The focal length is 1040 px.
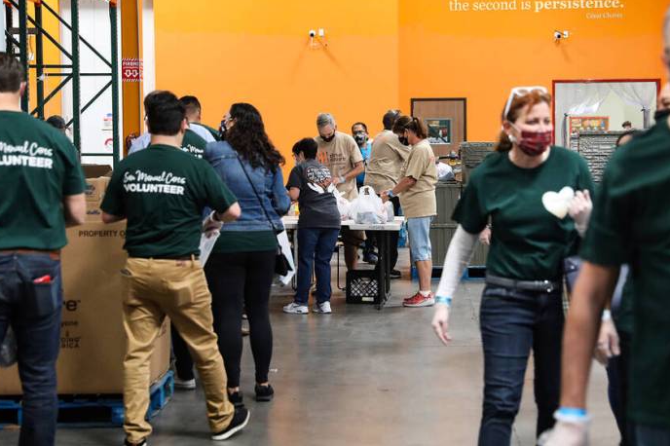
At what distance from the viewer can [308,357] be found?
24.3 feet

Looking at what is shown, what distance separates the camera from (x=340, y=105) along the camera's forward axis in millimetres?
17111

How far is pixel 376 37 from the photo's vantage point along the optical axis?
17061 mm

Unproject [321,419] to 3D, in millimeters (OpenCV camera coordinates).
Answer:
(-71, 1083, 5745)

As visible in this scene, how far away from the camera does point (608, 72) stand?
57.6ft

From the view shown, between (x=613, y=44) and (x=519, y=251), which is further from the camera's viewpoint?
(x=613, y=44)

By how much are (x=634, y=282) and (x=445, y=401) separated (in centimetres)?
402

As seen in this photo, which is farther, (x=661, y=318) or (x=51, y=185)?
(x=51, y=185)

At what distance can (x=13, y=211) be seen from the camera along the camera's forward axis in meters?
4.07

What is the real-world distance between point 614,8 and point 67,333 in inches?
557

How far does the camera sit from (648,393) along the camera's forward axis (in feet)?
6.80

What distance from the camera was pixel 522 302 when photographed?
376 cm

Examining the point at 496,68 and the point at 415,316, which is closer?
the point at 415,316

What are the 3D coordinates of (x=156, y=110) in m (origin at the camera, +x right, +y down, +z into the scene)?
(-0.84, -0.53, 4.93)

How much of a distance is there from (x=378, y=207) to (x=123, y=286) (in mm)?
4685

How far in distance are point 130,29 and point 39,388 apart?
8.11m

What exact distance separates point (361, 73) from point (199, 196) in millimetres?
12452

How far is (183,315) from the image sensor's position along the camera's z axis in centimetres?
503

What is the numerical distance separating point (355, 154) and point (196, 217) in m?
5.95

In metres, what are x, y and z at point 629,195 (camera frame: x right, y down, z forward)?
(0.61, -0.06, 2.11)

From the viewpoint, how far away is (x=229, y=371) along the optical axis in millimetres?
5687

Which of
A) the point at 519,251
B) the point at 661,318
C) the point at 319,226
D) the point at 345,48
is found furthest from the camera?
the point at 345,48

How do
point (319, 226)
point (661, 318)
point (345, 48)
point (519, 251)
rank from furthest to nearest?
point (345, 48), point (319, 226), point (519, 251), point (661, 318)
